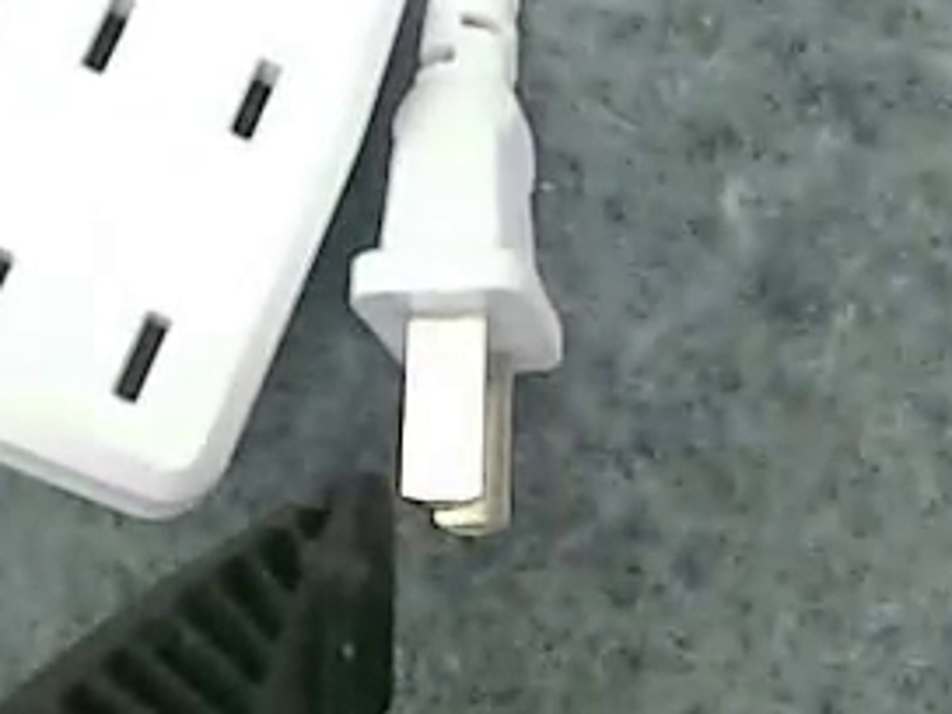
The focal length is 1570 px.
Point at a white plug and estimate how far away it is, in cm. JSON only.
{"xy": [453, 295], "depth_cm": 12.3}
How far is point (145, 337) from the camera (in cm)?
11.6
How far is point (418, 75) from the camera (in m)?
0.14
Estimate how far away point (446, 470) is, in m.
0.12
